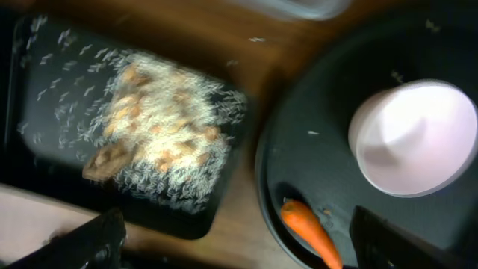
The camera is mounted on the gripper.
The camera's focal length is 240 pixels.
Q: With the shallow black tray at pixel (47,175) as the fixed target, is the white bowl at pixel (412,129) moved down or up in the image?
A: down
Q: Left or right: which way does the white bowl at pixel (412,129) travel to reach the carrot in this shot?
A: left
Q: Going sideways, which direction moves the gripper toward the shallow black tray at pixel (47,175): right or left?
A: left
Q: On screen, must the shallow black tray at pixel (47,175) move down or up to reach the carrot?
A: down
